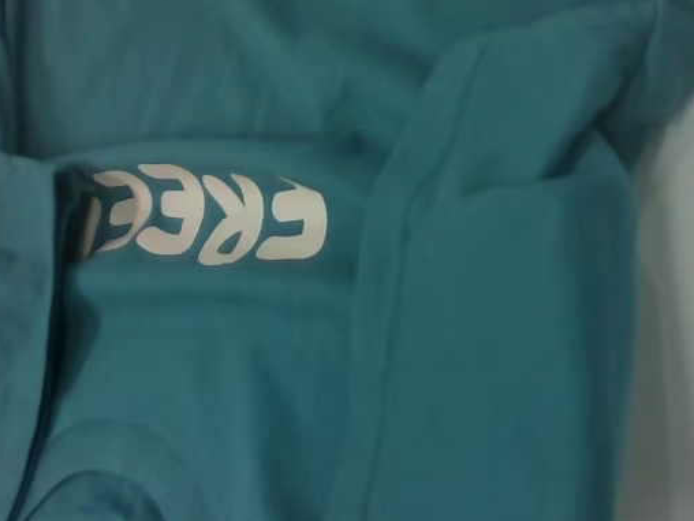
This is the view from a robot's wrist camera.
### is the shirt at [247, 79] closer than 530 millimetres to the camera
yes

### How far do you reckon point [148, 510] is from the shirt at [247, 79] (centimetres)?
roughly 20.1 centimetres

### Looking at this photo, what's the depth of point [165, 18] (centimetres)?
roughly 45.5 centimetres

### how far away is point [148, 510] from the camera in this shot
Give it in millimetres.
roughly 362 millimetres

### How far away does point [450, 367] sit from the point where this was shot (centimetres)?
roughly 28.2 centimetres

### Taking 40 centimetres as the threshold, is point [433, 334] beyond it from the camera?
no

